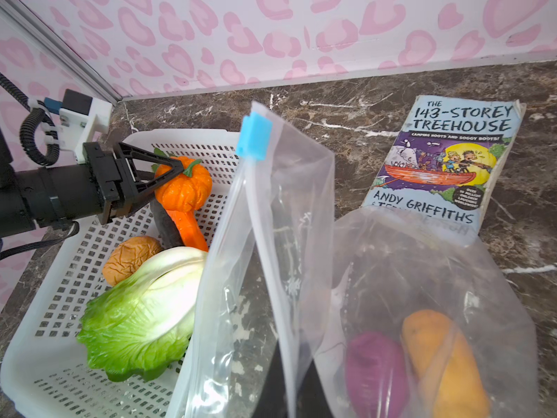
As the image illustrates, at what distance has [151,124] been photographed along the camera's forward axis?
1.922 ft

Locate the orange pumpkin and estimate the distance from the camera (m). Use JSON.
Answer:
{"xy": [184, 186], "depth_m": 0.331}

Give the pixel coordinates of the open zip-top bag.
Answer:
(284,202)

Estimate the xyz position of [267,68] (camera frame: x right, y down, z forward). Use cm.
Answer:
(-2.3, -28.3, 50.7)

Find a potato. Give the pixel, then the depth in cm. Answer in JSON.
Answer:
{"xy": [128, 257], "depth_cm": 33.4}

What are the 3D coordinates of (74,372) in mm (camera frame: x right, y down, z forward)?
(-246, 185, 296)

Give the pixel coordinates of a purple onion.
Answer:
(371, 369)

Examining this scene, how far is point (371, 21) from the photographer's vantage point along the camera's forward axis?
0.381m

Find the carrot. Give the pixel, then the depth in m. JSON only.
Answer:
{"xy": [190, 228], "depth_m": 0.327}

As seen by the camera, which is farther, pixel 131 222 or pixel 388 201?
pixel 131 222

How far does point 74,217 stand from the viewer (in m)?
0.265

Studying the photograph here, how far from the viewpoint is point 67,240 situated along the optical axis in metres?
0.340

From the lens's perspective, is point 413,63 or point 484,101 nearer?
point 484,101

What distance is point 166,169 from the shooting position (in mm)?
326

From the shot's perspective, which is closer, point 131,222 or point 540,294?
point 540,294

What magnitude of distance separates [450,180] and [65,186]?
43.4cm

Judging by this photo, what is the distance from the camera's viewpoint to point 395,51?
411mm

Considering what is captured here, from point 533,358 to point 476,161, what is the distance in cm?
20.3

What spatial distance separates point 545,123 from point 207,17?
22.09 inches

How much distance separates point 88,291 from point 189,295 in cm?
18.3

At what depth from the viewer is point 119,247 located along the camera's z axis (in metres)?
0.348

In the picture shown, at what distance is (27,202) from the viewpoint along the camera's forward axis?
0.236 meters
